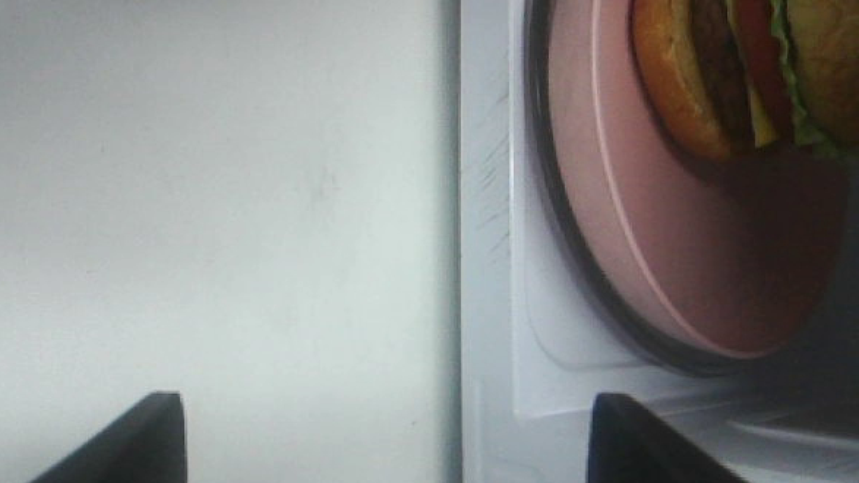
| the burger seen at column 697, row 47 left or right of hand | right |
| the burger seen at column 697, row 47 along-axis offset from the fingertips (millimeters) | 194 |
